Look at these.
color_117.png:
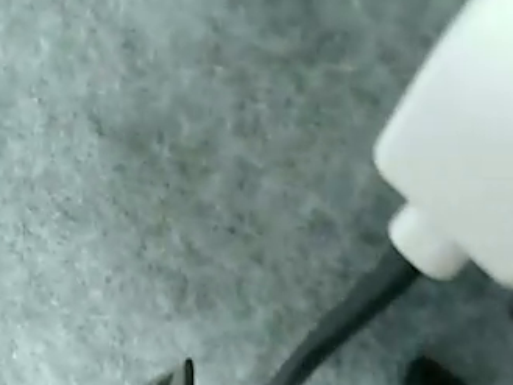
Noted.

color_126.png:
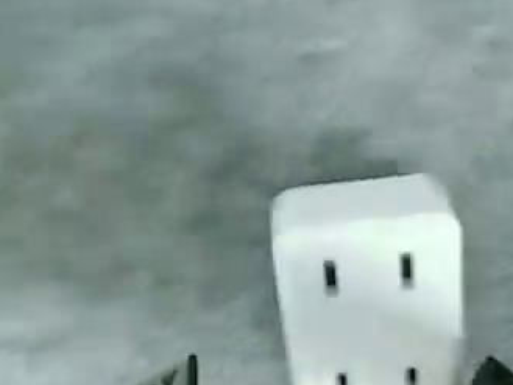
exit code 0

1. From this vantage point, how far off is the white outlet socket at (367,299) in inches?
Approx. 5.0 inches.
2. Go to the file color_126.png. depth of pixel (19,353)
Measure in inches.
Approx. 5.8 inches.
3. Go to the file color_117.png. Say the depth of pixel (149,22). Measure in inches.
Approx. 3.9 inches.
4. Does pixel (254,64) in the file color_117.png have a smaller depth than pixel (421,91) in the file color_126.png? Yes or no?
Yes.
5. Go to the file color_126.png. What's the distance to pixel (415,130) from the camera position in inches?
Approx. 5.3 inches.
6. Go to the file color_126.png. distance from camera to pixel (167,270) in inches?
Approx. 5.6 inches.
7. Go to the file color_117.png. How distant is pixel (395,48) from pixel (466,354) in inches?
Approx. 1.6 inches.
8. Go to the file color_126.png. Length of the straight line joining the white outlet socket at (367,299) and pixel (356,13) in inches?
Approx. 2.0 inches.
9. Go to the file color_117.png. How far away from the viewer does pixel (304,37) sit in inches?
Approx. 3.6 inches.
